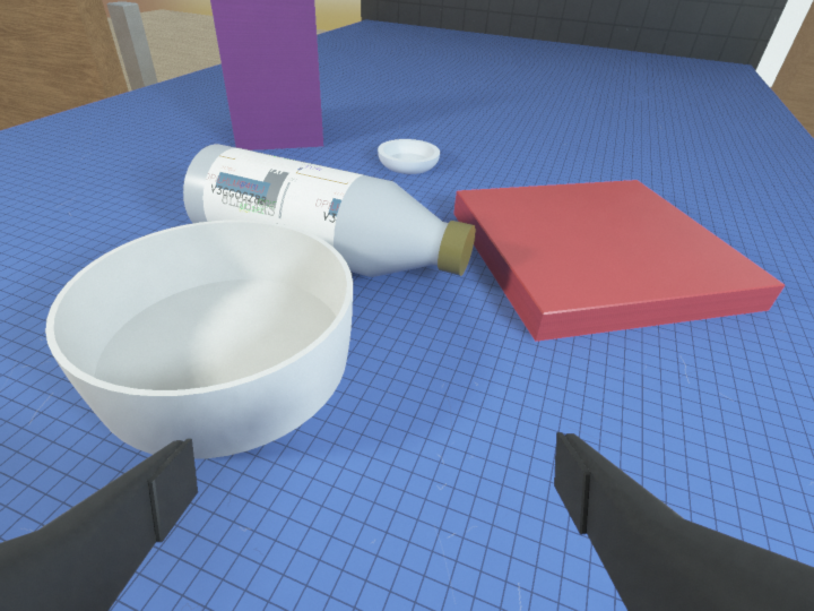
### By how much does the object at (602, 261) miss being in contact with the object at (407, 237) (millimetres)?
18

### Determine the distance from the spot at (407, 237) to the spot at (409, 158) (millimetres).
207

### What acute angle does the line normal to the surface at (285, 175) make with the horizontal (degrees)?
68

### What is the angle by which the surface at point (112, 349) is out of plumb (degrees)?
89

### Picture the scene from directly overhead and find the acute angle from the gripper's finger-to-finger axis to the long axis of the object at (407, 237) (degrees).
22

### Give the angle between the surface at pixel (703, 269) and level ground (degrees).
0

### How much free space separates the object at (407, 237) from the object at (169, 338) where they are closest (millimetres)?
12

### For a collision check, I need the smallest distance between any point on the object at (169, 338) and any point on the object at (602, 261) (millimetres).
98

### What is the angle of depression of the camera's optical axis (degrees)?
38

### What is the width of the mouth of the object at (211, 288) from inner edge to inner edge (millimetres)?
122

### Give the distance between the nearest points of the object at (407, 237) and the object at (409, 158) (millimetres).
112

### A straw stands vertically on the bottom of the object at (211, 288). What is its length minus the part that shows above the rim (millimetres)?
36

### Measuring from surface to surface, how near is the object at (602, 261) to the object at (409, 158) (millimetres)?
72

